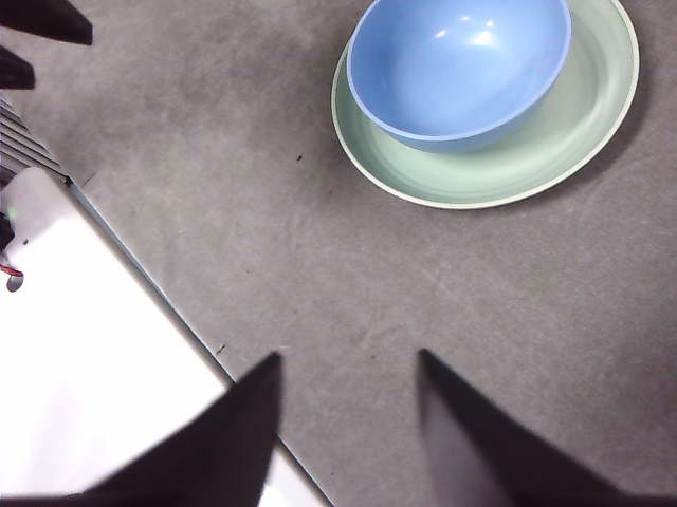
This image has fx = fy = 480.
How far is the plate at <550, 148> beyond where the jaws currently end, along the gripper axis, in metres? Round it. Approx. 0.20 m.
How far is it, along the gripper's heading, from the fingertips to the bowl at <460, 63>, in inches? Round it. Approx. 11 in.
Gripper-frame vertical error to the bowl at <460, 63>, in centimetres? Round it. 7 cm up.
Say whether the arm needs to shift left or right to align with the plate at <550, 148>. Right.
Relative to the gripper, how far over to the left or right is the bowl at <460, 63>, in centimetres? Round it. 8 cm to the right.
